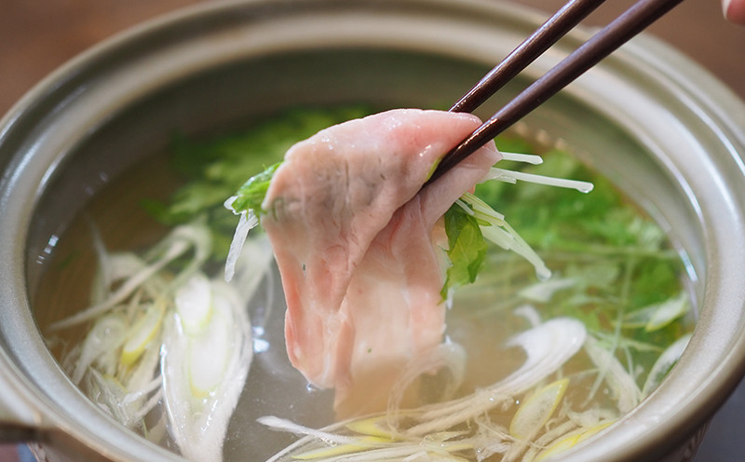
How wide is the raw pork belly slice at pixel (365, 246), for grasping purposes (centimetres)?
5.6

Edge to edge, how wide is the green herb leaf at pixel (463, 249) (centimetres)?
1.2

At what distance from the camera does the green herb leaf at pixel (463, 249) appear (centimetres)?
33.7

